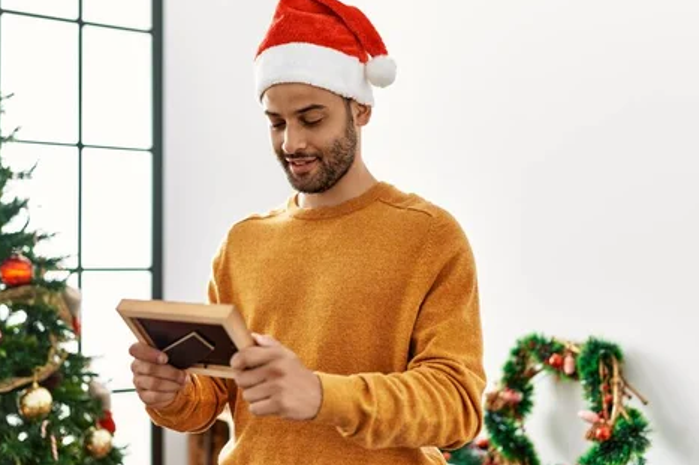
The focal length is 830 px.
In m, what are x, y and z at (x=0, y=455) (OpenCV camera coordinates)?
(-0.72, 0.46, 1.66)

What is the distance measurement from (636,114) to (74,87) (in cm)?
190

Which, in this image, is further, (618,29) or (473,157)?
(473,157)

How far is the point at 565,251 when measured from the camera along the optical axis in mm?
2277

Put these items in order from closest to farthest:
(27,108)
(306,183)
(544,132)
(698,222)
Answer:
(306,183) < (698,222) < (544,132) < (27,108)

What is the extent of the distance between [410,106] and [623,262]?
99 cm

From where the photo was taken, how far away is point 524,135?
240cm

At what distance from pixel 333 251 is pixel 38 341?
2.74 feet

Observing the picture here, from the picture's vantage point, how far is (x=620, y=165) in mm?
2132

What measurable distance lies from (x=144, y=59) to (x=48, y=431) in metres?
1.73

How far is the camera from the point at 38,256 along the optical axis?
1800 millimetres

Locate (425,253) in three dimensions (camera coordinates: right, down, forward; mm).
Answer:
(110, 30, 1198)

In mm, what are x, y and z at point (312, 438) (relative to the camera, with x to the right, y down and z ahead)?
(-54, 301, 1192)

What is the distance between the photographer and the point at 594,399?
2.10 meters

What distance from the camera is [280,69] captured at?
1.26 m

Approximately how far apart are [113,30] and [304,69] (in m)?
1.99

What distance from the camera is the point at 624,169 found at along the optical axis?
2.12 meters

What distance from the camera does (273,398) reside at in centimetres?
94

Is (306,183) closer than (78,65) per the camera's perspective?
Yes

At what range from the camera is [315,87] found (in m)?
1.25

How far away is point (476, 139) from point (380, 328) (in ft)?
4.81

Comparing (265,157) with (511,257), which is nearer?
(511,257)

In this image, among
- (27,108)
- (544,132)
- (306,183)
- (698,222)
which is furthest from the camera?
(27,108)
